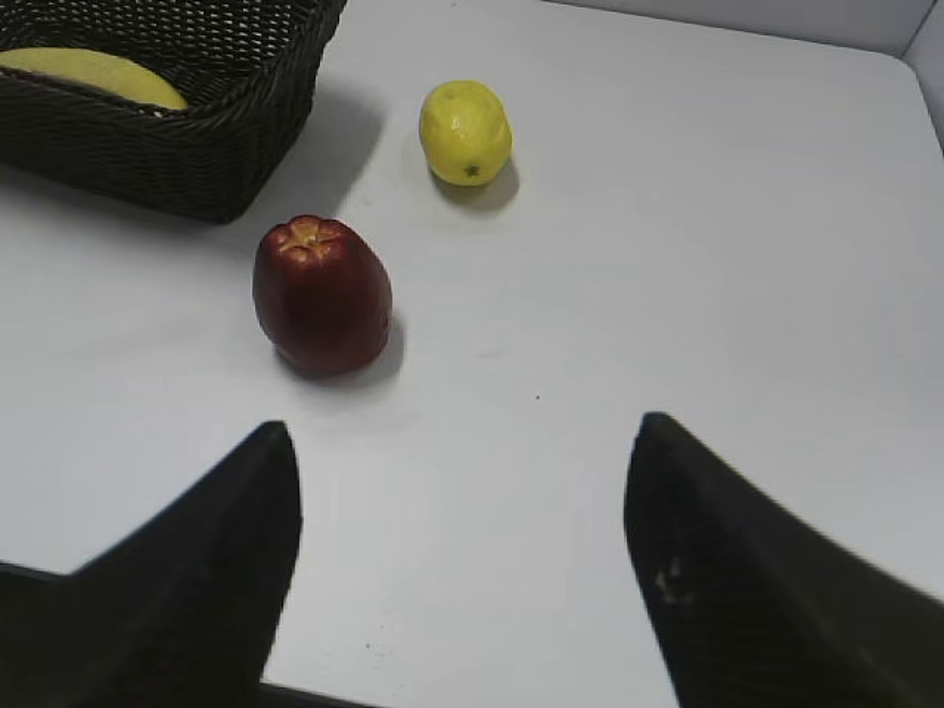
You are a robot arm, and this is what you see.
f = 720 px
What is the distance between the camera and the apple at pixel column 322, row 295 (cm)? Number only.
36.7

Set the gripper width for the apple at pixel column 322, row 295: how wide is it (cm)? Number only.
7.2

